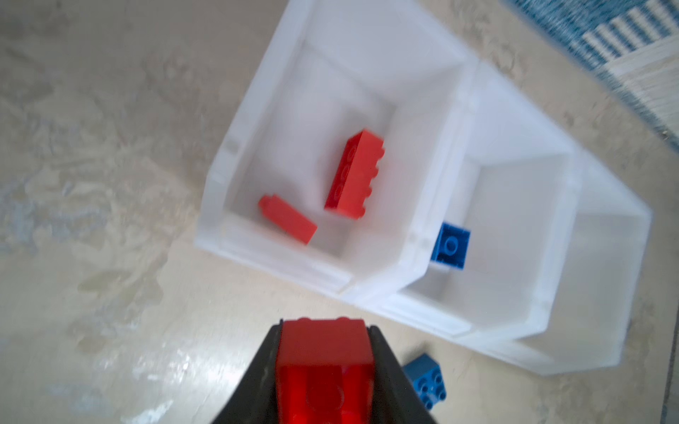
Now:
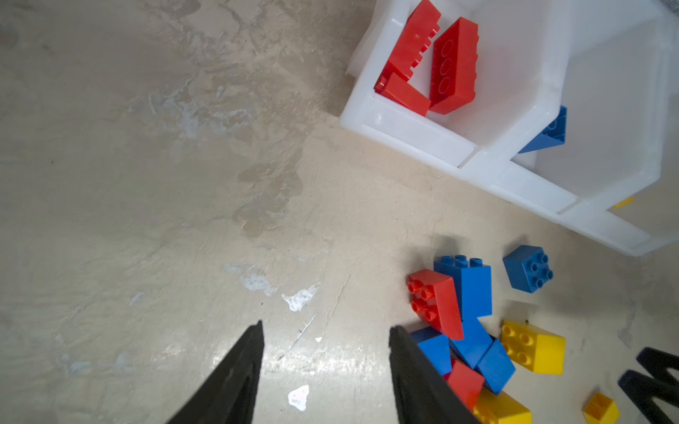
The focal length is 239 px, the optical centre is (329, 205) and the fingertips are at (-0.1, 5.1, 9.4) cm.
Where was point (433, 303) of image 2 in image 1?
out of view
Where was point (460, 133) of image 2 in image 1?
[340, 256]
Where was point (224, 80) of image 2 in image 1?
[74, 176]
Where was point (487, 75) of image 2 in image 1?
[383, 191]
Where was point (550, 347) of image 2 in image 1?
out of view
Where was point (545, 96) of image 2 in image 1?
[412, 252]
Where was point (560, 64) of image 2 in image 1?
[436, 216]
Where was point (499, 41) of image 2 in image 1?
[403, 158]
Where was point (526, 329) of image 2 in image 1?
out of view
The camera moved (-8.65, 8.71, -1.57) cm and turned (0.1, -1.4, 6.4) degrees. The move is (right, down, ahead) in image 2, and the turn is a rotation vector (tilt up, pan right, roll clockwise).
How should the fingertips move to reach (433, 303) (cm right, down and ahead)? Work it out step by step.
Same point in image 1: out of view, so can't triangulate
Depth ≈ 19.0 cm
Right of the camera ≈ 8.4 cm
Down from the camera ≈ 7.3 cm
Offset = (right, down, depth) − fingertips = (8.4, 7.3, 19.0) − (-0.1, 5.1, 9.4) = (8.5, 2.2, 9.6) cm
If I closed now, would that point be between the fingertips? no
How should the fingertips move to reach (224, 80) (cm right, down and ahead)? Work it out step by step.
Same point in image 1: (74, 176)
Lens distortion: small
With the camera's turn undone = (74, 176) rotated by (-0.1, 1.4, -6.4) degrees = (85, 205)
Shift in x = 85 − 224 = -139 px
Pixels from centre = 85 − 329 = -244 px
Depth = (focal length × move right − pixels from centre × move ahead) ÷ shift = (239 × (-8.65) − (-244) × (-1.57)) ÷ (-139) = (-2067.35 − 383.08) ÷ (-139) = -2450.43 ÷ (-139) = 17.6 cm
Right of the camera ≈ -7.7 cm
Down from the camera ≈ -8.7 cm
Offset = (right, down, depth) − fingertips = (-7.7, -8.7, 17.6) − (-0.1, 5.1, 9.4) = (-7.6, -13.8, 8.2) cm
If I closed now, would that point be between the fingertips? no
